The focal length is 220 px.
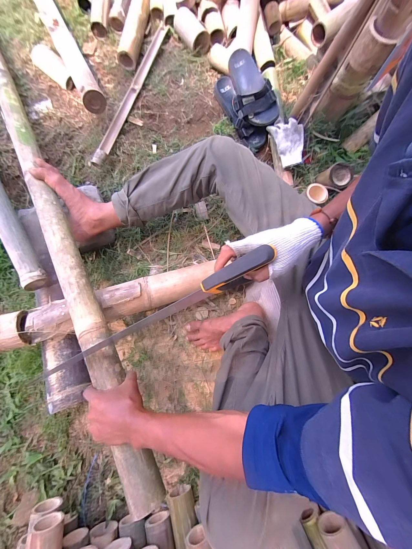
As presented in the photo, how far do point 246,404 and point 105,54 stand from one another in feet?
4.313

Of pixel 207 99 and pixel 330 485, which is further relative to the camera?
pixel 207 99

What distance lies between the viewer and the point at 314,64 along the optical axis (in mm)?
779

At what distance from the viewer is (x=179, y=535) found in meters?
0.520

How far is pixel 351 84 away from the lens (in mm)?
651

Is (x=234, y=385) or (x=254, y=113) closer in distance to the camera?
(x=234, y=385)

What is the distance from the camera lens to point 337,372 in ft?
1.293

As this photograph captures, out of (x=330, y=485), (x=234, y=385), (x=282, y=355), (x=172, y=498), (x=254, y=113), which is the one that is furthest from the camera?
(x=254, y=113)

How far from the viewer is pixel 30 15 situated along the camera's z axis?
959 millimetres

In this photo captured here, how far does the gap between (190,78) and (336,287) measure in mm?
962

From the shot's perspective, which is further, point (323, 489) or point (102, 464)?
point (102, 464)

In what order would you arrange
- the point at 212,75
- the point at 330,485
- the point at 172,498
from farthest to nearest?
the point at 212,75, the point at 172,498, the point at 330,485

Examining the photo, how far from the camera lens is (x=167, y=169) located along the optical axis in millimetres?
590

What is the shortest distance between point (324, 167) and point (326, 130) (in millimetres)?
118

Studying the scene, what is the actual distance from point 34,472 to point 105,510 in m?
0.209

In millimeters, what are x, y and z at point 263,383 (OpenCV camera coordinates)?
(110, 208, 425)

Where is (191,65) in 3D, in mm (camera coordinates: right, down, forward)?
(-57, -807, 863)

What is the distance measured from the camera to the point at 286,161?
0.753 meters

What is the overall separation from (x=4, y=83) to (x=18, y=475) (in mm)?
1187

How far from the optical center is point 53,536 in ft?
1.449

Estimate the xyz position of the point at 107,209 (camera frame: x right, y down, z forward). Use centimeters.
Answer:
(-28.6, -18.8, 64.6)

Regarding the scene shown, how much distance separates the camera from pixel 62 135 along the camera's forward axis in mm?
789

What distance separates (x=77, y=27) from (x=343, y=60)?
1060mm
